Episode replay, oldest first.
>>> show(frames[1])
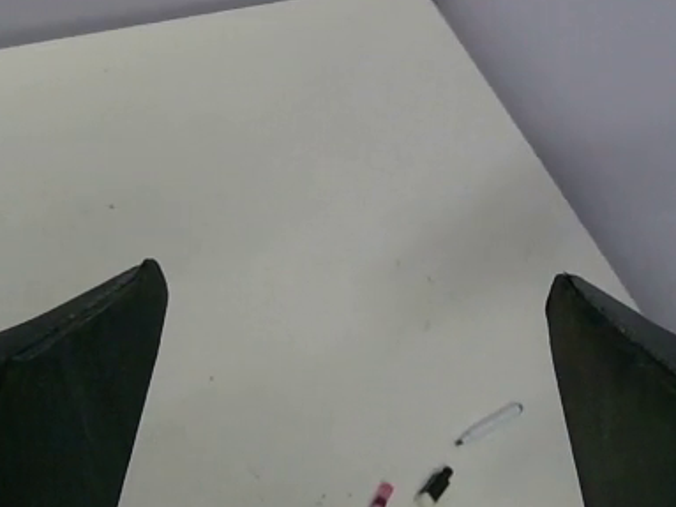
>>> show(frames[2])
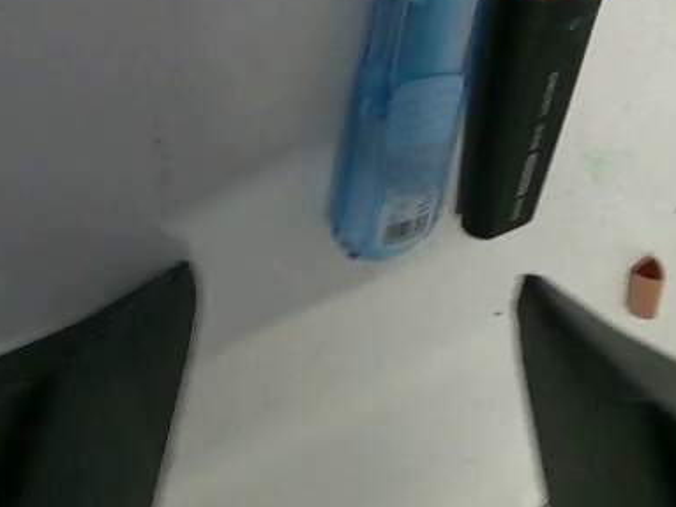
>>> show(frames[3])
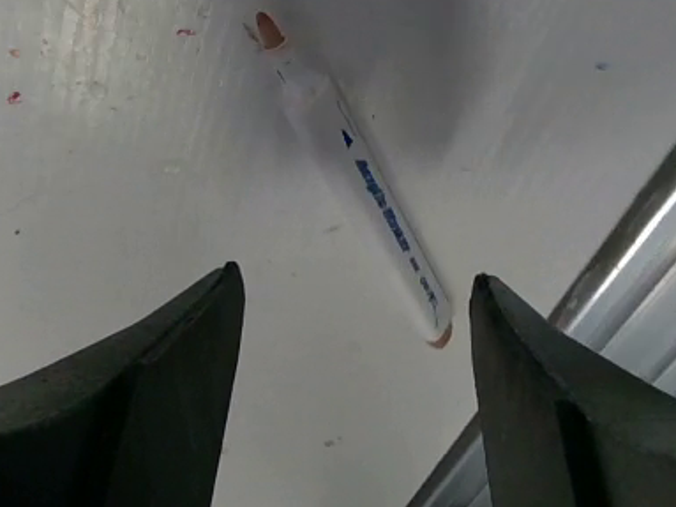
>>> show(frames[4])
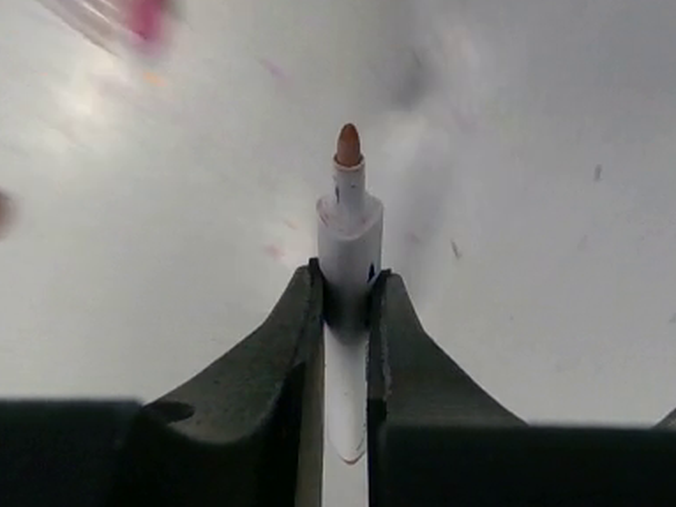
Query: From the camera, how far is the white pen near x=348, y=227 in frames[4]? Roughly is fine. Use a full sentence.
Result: From the lens, the white pen near x=348, y=227 in frames[4] is about 13 centimeters away.
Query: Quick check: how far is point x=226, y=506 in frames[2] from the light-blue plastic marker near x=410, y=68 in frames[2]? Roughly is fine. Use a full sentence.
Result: The segment joining point x=226, y=506 in frames[2] and the light-blue plastic marker near x=410, y=68 in frames[2] has a length of 16 centimeters.
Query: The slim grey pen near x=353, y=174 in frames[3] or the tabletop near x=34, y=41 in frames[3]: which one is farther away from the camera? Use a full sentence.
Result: Between the slim grey pen near x=353, y=174 in frames[3] and the tabletop near x=34, y=41 in frames[3], the more distant from the lens is the slim grey pen.
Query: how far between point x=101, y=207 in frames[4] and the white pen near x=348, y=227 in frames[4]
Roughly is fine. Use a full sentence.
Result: Measured point to point, point x=101, y=207 in frames[4] and the white pen near x=348, y=227 in frames[4] are 10 centimeters apart.
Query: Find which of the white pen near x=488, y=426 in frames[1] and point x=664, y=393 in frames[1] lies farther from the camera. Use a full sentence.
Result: Of the white pen near x=488, y=426 in frames[1] and point x=664, y=393 in frames[1], the more distant from the viewpoint is the white pen near x=488, y=426 in frames[1].
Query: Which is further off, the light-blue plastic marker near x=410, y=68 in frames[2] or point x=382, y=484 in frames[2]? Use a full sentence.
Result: Of the two, the light-blue plastic marker near x=410, y=68 in frames[2] and point x=382, y=484 in frames[2], the farther is point x=382, y=484 in frames[2].
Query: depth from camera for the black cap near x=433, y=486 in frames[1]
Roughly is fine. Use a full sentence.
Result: The depth of the black cap near x=433, y=486 in frames[1] is 57 centimeters.
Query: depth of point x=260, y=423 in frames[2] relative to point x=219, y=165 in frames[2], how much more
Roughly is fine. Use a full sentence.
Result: The depth of point x=260, y=423 in frames[2] exceeds that of point x=219, y=165 in frames[2] by 7 centimeters.
